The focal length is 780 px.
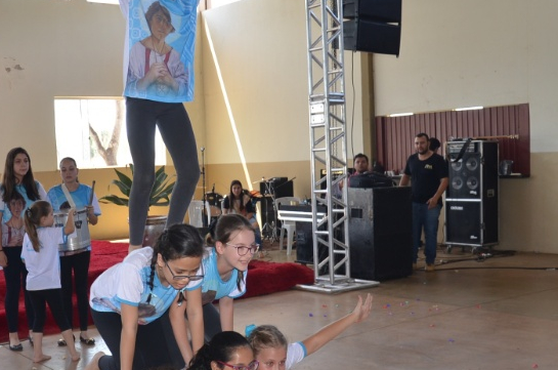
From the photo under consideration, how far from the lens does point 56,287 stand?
5197mm

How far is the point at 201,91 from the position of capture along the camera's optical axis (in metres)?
14.7

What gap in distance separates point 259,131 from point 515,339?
8.55 meters

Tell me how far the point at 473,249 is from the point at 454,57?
8.33 feet

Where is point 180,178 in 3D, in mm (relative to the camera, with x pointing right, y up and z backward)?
(-462, 29, -3646)

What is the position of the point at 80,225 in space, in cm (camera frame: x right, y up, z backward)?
(-141, -29, -545)

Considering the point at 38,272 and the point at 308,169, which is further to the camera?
the point at 308,169

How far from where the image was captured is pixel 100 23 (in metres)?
13.4

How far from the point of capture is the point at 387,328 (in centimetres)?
595

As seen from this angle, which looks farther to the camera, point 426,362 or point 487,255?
point 487,255

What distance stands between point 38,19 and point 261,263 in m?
6.66

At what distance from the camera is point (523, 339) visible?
5.45 metres

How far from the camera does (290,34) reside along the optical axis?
12827 mm

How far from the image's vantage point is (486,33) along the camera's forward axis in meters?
10.3

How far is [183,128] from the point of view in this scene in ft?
11.7

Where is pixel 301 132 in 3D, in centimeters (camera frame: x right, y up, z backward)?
(35, 84, -1272)

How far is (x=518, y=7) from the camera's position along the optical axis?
992 centimetres

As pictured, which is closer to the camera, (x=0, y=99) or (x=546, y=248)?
(x=546, y=248)

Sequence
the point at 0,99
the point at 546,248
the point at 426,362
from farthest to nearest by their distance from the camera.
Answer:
1. the point at 0,99
2. the point at 546,248
3. the point at 426,362

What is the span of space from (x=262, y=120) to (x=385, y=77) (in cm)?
266

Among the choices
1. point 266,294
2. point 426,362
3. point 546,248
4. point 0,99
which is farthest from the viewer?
point 0,99

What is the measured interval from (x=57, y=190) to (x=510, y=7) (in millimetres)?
6695

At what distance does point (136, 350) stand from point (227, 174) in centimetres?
1111
